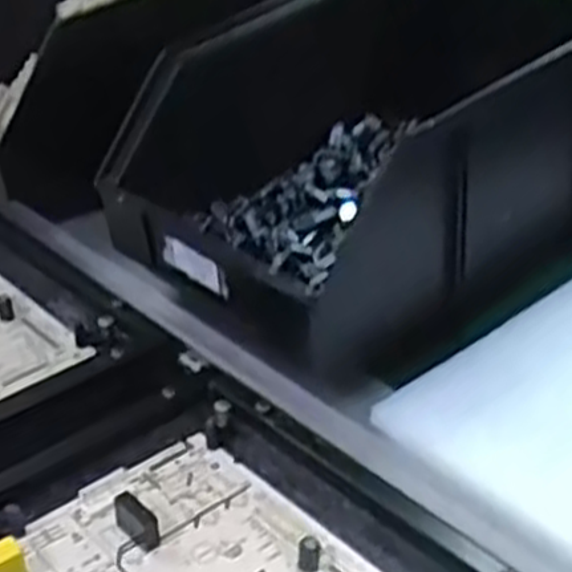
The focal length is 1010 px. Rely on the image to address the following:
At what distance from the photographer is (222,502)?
403mm

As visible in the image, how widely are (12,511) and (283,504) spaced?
0.356ft

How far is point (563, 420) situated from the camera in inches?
16.32

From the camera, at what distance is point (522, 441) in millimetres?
409

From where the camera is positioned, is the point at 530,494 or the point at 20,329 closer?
the point at 530,494

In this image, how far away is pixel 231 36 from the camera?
489mm

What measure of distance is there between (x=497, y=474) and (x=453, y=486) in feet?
0.057

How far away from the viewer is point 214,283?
1.435 feet

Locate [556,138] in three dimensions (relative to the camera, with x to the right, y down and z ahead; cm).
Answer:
(12.5, -6.8, 49.3)

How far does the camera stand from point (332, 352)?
1.379 ft

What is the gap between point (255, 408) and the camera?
0.437 m

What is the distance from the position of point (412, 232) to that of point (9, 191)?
8.93 inches

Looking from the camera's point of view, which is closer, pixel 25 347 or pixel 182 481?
pixel 182 481

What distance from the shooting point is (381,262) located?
42.3 centimetres

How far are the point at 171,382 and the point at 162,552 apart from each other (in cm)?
9.9

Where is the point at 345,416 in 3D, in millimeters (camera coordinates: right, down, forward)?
(25, 56, 434)

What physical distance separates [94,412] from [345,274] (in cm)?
12.6

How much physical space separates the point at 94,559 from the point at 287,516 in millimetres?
78

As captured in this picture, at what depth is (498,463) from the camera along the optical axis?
403mm

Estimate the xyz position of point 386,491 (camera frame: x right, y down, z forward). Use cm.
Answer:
(4.0, 8.3, 40.5)

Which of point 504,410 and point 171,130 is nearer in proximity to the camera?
point 504,410
